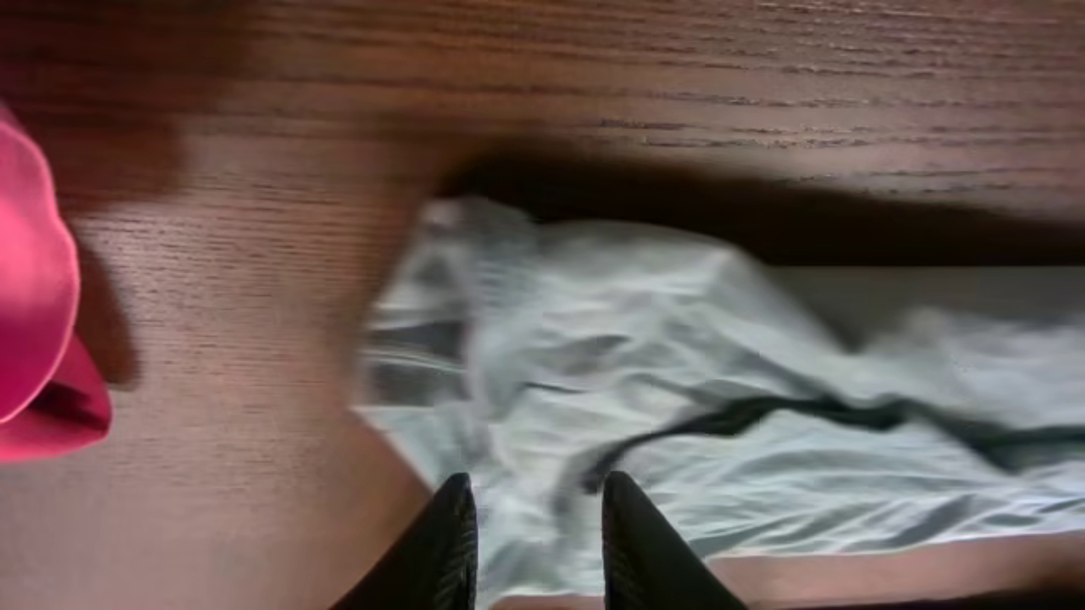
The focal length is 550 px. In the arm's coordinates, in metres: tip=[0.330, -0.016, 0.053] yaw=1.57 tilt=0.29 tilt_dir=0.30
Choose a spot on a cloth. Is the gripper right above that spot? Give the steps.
Cloth: at (570, 336)
Where the gripper would land: (523, 318)
Error right in the picture: about 0.011 m
Error up in the picture: about -0.006 m
Picture right, in the arm's axes = (cos(yaw), sin(yaw)) = (cos(1.57), sin(1.57)) = (0.001, 1.000)
Picture up, in the arm's axes = (-sin(yaw), cos(yaw)) = (-1.000, 0.001)
Move = error right * picture right + error up * picture up = 0.011 * (0.001, 1.000) + (-0.006) * (-1.000, 0.001) = (0.006, 0.011) m
Goal = tip + move = (0.330, -0.016) + (0.006, 0.011) = (0.336, -0.005) m
Length of the move = sqrt(0.006^2 + 0.011^2) = 0.013 m
Lined up (within 0.02 m)? 0.013 < 0.02, so yes
